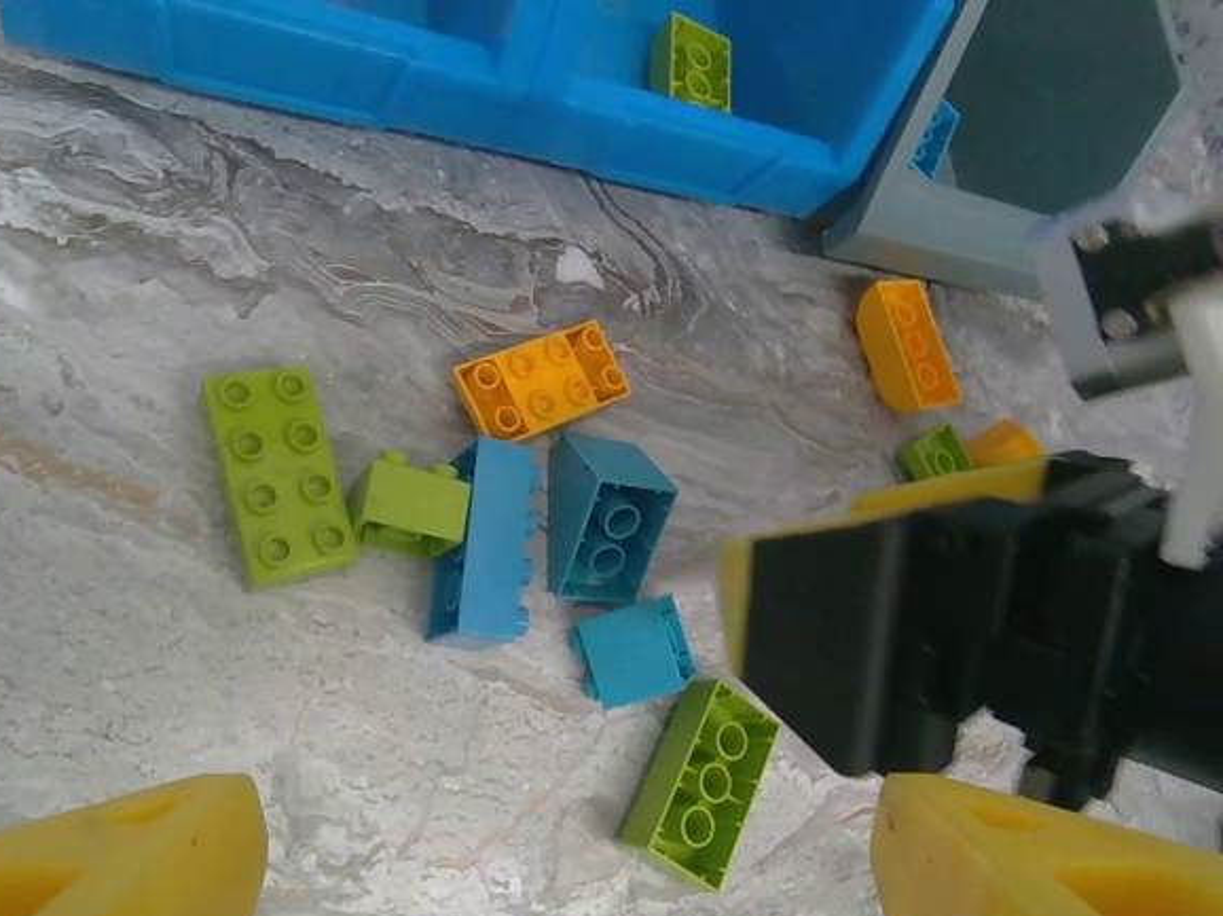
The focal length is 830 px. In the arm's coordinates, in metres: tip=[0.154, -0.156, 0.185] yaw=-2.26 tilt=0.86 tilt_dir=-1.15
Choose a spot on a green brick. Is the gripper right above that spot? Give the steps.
Green brick: pixel (688, 813)
Where the gripper would land: (298, 787)
Offset right in the picture ~ 0.124 m
Offset up in the picture ~ -0.009 m
Picture right, in the arm's axes = (cos(yaw), sin(yaw)) = (cos(-2.26), sin(-2.26)) = (-0.636, -0.772)
Picture up, in the arm's axes = (-sin(yaw), cos(yaw)) = (0.772, -0.636)
Move = offset right * picture right + offset up * picture up = 0.124 * (-0.636, -0.772) + (-0.009) * (0.772, -0.636) = (-0.086, -0.090) m
New position = tip + move = (0.154, -0.156) + (-0.086, -0.090) = (0.068, -0.246) m
Distance to move = sqrt((-0.086)**2 + (-0.090)**2) = 0.124 m
Lined up (within 0.02 m)? 0.124 >= 0.02, so no
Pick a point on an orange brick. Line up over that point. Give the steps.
Orange brick: pixel (519, 392)
Where the gripper would land: (298, 787)
Offset right in the picture ~ 0.060 m
Offset up in the picture ~ 0.131 m
Picture right, in the arm's axes = (cos(yaw), sin(yaw)) = (cos(-2.26), sin(-2.26)) = (-0.636, -0.772)
Picture up, in the arm's axes = (-sin(yaw), cos(yaw)) = (0.772, -0.636)
Move = offset right * picture right + offset up * picture up = 0.060 * (-0.636, -0.772) + 0.131 * (0.772, -0.636) = (0.063, -0.130) m
New position = tip + move = (0.154, -0.156) + (0.063, -0.130) = (0.217, -0.286) m
Distance to move = sqrt(0.063**2 + (-0.130)**2) = 0.144 m
Lined up before the move (within 0.02 m)? 0.144 >= 0.02, so no
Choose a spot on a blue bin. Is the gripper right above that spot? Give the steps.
Blue bin: pixel (538, 79)
Where the gripper would land: (298, 787)
Offset right in the picture ~ 0.047 m
Offset up in the picture ~ 0.226 m
Picture right, in the arm's axes = (cos(yaw), sin(yaw)) = (cos(-2.26), sin(-2.26)) = (-0.636, -0.772)
Picture up, in the arm's axes = (-sin(yaw), cos(yaw)) = (0.772, -0.636)
Move = offset right * picture right + offset up * picture up = 0.047 * (-0.636, -0.772) + 0.226 * (0.772, -0.636) = (0.145, -0.180) m
New position = tip + move = (0.154, -0.156) + (0.145, -0.180) = (0.299, -0.336) m
Distance to move = sqrt(0.145**2 + (-0.180)**2) = 0.231 m
Lined up (within 0.02 m)? 0.231 >= 0.02, so no
